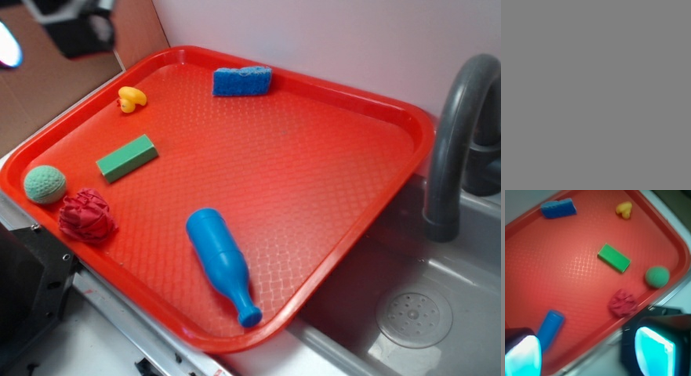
Give an estimate of the distance between the blue bottle at pixel (550, 327) and the spot at pixel (632, 211). [cm]

31.7 cm

For this image, determine the depth of the blue bottle at pixel (550, 327). [cm]

24.0 cm

What's the camera depth reading for the spot at pixel (597, 242) (cm)?

29.1 cm

Which sits further from the lens, the spot at pixel (573, 368) or the spot at pixel (632, 211)?

The spot at pixel (632, 211)

Give the depth of the spot at pixel (608, 251) relative to the camera. [cm]

28.1 cm

From where the camera sits, does the spot at pixel (571, 243) lie nearer than the spot at pixel (583, 366)?

Nope

Compute the depth of the spot at pixel (578, 227) in camera coordinates. [cm]

29.3 cm

